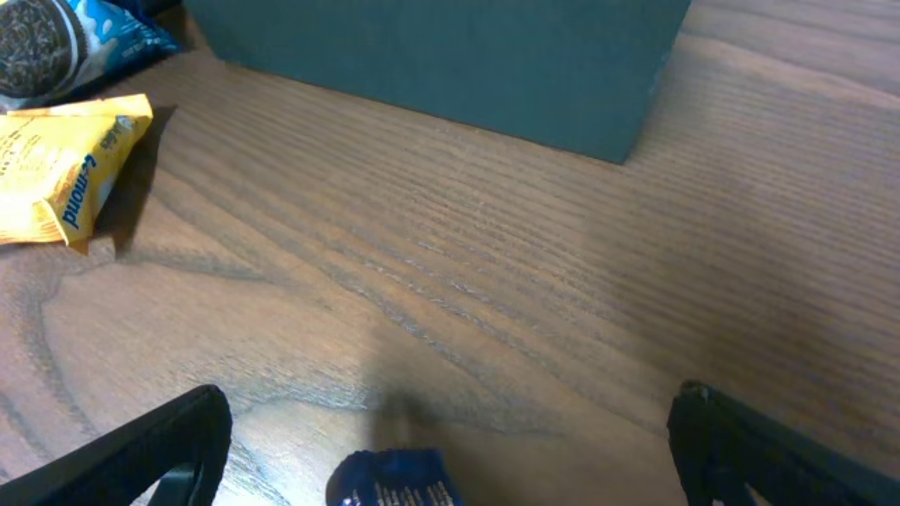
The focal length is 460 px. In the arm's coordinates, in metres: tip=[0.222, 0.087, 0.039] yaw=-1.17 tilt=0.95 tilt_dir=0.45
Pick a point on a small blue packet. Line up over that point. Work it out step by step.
Small blue packet: at (391, 477)
Spot straight below the gripper: (457, 447)
Gap right in the picture ≈ -0.017 m
Gap up in the picture ≈ -0.009 m
Picture right, in the arm's axes = (cos(yaw), sin(yaw)) = (cos(-1.17), sin(-1.17)) = (0.390, -0.921)
Picture up, in the arm's axes = (-sin(yaw), cos(yaw)) = (0.921, 0.390)
Move = gap right × picture right + gap up × picture up = -0.017 × (0.390, -0.921) + (-0.009) × (0.921, 0.390) = (-0.015, 0.012) m
Target = tip + move = (0.222, 0.087) + (-0.015, 0.012) = (0.207, 0.099) m
Distance to move = √((-0.015)² + 0.012²) = 0.019 m
Lined up before the move (within 0.02 m)? 0.019 < 0.02, so yes
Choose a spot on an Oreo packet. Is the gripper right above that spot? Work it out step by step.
Oreo packet: at (73, 41)
Spot straight below the gripper: (457, 447)
Gap right in the picture ≈ -0.169 m
Gap up in the picture ≈ 0.163 m
Picture right, in the arm's axes = (cos(yaw), sin(yaw)) = (cos(-1.17), sin(-1.17)) = (0.390, -0.921)
Picture up, in the arm's axes = (-sin(yaw), cos(yaw)) = (0.921, 0.390)
Move = gap right × picture right + gap up × picture up = -0.169 × (0.390, -0.921) + 0.163 × (0.921, 0.390) = (0.084, 0.219) m
Target = tip + move = (0.222, 0.087) + (0.084, 0.219) = (0.306, 0.306) m
Distance to move = √(0.084² + 0.219²) = 0.235 m
Lined up (within 0.02 m)? 0.235 ≥ 0.02, so no
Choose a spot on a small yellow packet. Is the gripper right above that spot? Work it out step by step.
Small yellow packet: at (66, 142)
Spot straight below the gripper: (457, 447)
Gap right in the picture ≈ -0.151 m
Gap up in the picture ≈ 0.106 m
Picture right, in the arm's axes = (cos(yaw), sin(yaw)) = (cos(-1.17), sin(-1.17)) = (0.390, -0.921)
Picture up, in the arm's axes = (-sin(yaw), cos(yaw)) = (0.921, 0.390)
Move = gap right × picture right + gap up × picture up = -0.151 × (0.390, -0.921) + 0.106 × (0.921, 0.390) = (0.039, 0.180) m
Target = tip + move = (0.222, 0.087) + (0.039, 0.180) = (0.261, 0.267) m
Distance to move = √(0.039² + 0.180²) = 0.184 m
Lined up (within 0.02 m)? 0.184 ≥ 0.02, so no
